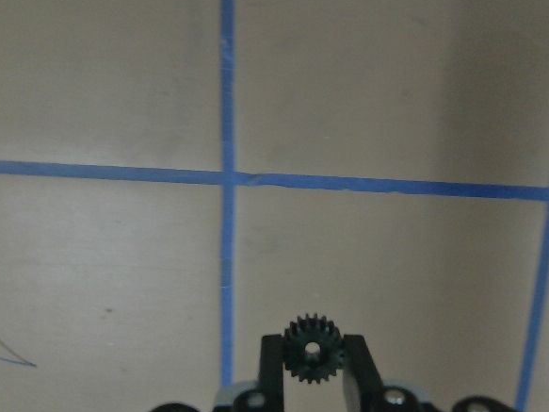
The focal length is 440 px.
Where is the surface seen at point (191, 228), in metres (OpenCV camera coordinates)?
(-0.063, 0.017, 0.333)

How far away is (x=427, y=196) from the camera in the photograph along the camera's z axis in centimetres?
32.1

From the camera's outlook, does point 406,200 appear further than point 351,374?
Yes

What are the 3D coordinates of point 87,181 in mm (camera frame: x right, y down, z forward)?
(-140, -18, 328)

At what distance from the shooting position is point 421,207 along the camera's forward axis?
0.32 metres

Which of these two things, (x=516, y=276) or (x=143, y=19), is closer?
(x=143, y=19)

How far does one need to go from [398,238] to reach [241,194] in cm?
12.2

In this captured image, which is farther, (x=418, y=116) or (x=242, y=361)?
(x=242, y=361)

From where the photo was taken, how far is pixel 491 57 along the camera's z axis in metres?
0.30

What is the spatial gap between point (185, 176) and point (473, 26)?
22.6cm

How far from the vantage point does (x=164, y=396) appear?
1.195 ft

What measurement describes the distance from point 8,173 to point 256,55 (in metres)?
0.20

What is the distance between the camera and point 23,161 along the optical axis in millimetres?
327

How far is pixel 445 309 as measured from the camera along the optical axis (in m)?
0.34

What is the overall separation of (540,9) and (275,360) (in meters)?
0.30

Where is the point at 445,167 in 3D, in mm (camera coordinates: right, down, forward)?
(124, -28, 316)

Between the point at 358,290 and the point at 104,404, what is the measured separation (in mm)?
232

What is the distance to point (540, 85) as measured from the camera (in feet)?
0.99

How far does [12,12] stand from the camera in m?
0.30

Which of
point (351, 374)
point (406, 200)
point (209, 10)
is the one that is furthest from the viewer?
point (406, 200)

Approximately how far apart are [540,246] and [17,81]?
40.2 cm

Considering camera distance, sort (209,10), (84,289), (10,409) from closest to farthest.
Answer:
1. (209,10)
2. (84,289)
3. (10,409)

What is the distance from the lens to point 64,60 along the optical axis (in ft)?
1.02
